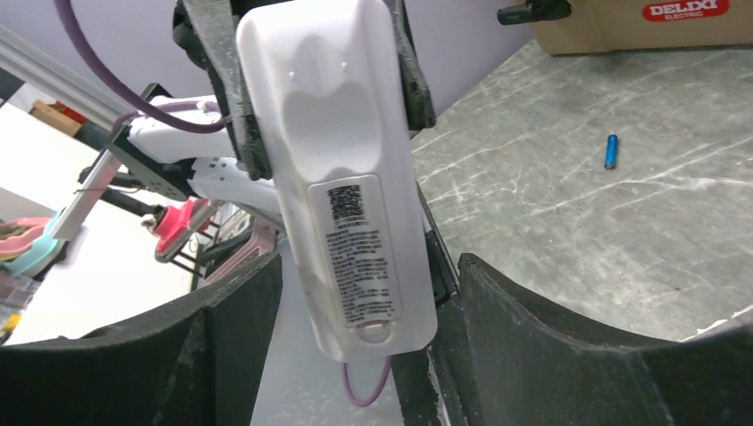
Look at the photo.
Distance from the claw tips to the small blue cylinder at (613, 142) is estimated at 16.1 inches.
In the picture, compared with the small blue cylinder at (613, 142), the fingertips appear lower.
